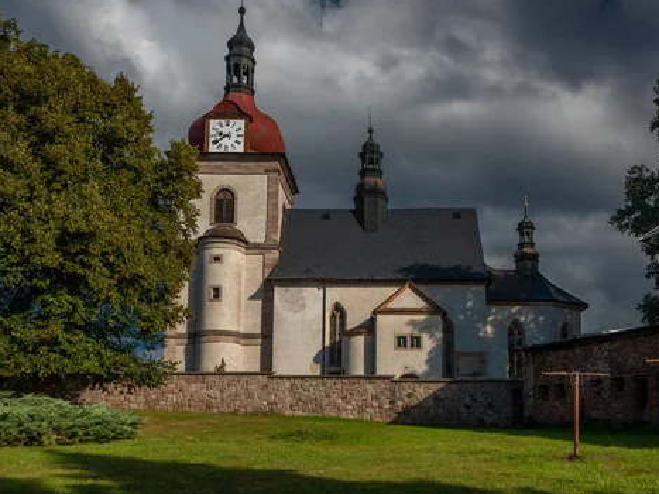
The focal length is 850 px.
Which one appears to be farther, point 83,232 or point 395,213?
point 395,213

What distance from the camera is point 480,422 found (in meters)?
32.8

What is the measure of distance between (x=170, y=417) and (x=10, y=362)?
7.10m

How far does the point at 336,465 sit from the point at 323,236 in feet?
107

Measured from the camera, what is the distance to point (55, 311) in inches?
1022

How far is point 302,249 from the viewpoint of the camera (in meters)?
47.6

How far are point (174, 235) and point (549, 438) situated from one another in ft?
47.7

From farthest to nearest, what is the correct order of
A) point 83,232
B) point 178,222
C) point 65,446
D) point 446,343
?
point 446,343, point 178,222, point 83,232, point 65,446

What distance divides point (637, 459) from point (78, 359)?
17023 millimetres

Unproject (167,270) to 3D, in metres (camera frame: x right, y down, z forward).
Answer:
(-5.46, 0.78, 28.82)

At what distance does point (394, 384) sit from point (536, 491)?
69.6ft

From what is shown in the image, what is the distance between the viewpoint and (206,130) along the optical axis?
4743cm

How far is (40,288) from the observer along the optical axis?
1053 inches

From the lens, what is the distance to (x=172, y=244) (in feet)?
98.1

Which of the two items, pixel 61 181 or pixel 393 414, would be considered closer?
pixel 61 181

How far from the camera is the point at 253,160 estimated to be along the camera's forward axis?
47073mm

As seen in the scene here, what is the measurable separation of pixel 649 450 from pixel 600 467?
3.66 meters

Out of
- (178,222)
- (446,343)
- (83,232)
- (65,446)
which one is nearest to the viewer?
(65,446)

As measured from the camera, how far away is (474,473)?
570 inches

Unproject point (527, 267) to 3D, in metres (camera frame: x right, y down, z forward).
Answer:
(11.93, 1.24, 50.76)

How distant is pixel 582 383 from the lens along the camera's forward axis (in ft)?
93.8

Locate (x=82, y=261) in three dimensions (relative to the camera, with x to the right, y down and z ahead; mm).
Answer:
(-7602, 455, 26490)
